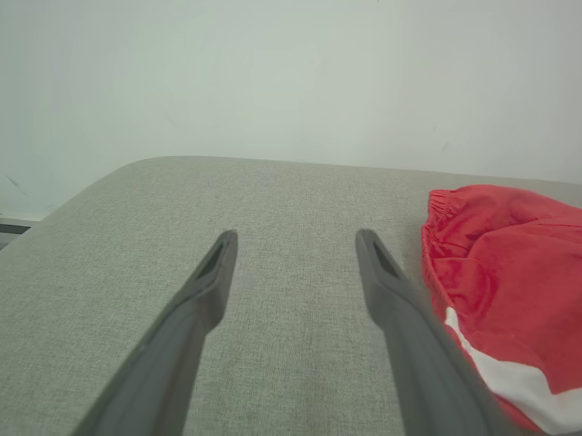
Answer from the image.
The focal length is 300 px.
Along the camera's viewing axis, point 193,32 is 55.9 centimetres out.
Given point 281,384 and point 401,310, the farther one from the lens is point 281,384.
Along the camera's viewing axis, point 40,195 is 75.5 centimetres out.
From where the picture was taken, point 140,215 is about 33.2 centimetres away.
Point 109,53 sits 58.5 centimetres from the camera.
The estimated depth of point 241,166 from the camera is 45.5 centimetres.
